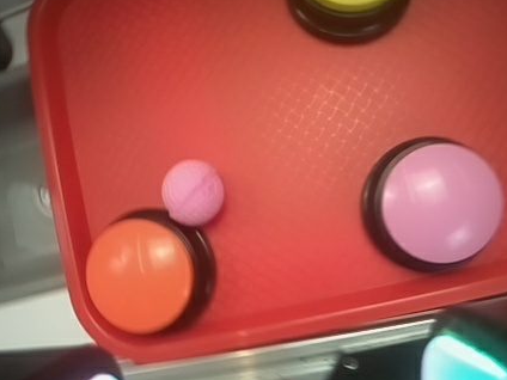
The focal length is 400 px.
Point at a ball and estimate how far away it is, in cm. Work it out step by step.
Position in the image: (194, 192)
Endpoints: (193, 159), (193, 226)
Apparent span = 226 - 159 = 67 px
Actual span ~ 4.1 cm
Distance = focal length * actual span / apparent span = 400 * 4.1 / 67 = 24.5 cm
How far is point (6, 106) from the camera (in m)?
0.290
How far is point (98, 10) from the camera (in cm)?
28.5
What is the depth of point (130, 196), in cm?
27.5
